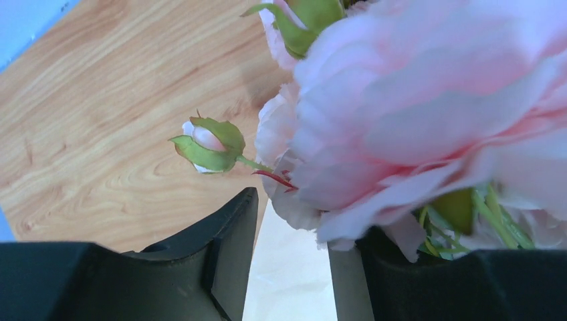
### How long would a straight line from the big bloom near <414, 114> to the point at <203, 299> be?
Close to 7.2 cm.

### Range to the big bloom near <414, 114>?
Its depth is about 7.4 cm.

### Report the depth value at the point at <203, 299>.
Roughly 7.3 cm.

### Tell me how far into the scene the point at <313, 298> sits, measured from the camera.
Roughly 19.9 cm.

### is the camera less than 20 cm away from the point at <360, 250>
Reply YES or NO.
YES

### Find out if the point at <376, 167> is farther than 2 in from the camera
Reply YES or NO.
YES

